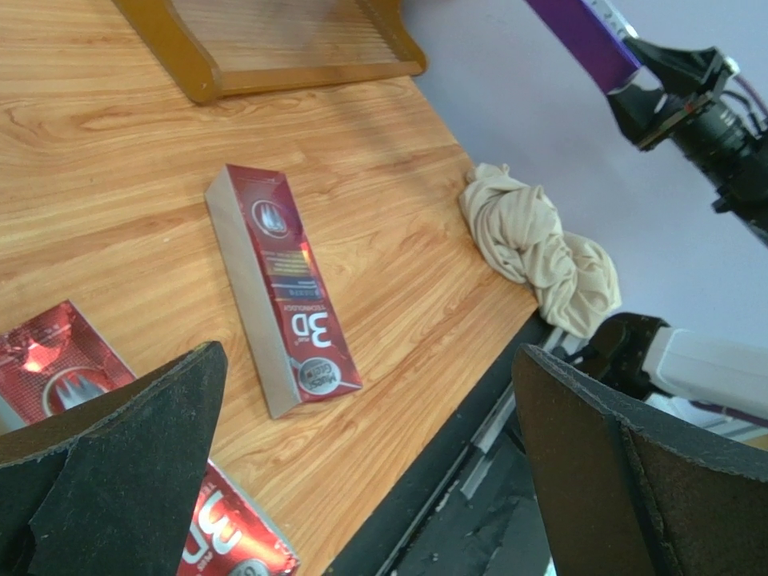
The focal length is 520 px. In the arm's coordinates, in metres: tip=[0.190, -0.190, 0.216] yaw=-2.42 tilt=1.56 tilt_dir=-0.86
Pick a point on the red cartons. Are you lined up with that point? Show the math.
Red cartons: at (282, 288)
Spot straight below the gripper: (140, 520)
Offset right in the image ≈ 0.045 m
Offset up in the image ≈ 0.157 m
Image right, in the arm's axes = (cos(yaw), sin(yaw)) = (cos(-2.42), sin(-2.42)) = (-0.751, -0.661)
Image up, in the arm's axes = (-sin(yaw), cos(yaw)) = (0.661, -0.751)
Move = offset right × image right + offset up × image up = 0.045 × (-0.751, -0.661) + 0.157 × (0.661, -0.751) = (0.070, -0.148) m
Goal = tip + move = (0.190, -0.190) + (0.070, -0.148) = (0.260, -0.338) m
Length of the move = √(0.070² + (-0.148)²) = 0.164 m
Lined up (within 0.02 m)? 0.164 ≥ 0.02, so no
